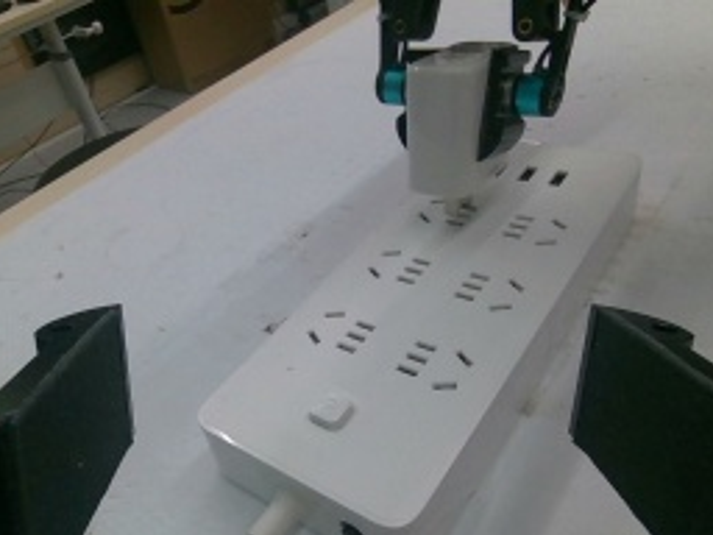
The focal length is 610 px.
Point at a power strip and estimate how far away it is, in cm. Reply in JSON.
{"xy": [360, 416], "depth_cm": 19.5}
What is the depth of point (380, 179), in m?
0.364
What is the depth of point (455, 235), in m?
0.256
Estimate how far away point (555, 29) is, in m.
0.215
